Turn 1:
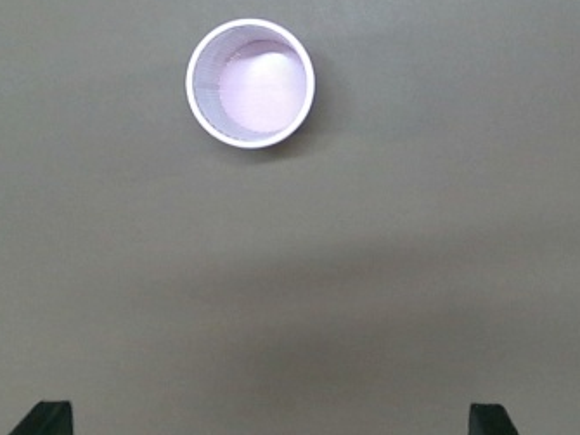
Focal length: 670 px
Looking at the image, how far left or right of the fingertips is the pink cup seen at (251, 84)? 4.1 centimeters left
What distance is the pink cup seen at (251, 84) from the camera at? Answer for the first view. 53.9 centimeters
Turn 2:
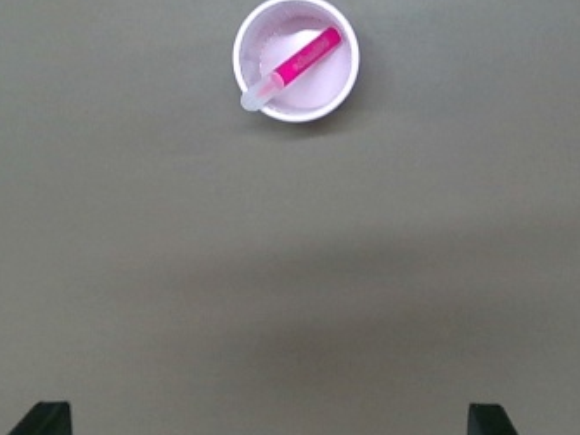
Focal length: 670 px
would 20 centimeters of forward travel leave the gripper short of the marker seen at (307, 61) Yes
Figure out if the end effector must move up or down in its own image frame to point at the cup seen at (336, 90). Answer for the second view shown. Up
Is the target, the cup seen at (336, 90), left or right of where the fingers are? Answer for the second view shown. Right
